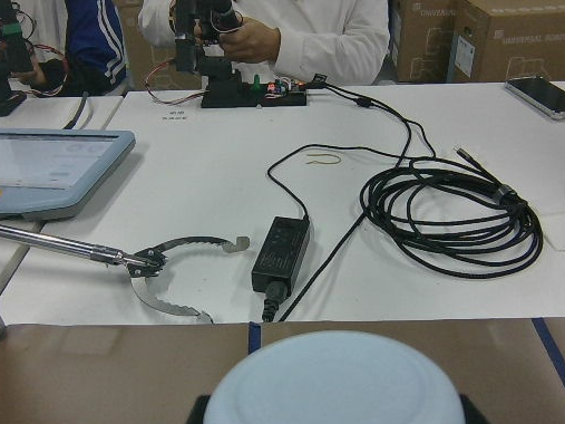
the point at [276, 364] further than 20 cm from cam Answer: no
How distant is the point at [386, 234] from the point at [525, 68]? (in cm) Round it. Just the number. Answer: 211
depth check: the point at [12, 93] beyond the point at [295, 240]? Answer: yes
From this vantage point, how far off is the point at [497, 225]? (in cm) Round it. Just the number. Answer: 63
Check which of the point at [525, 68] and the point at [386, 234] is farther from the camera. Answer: point at [525, 68]
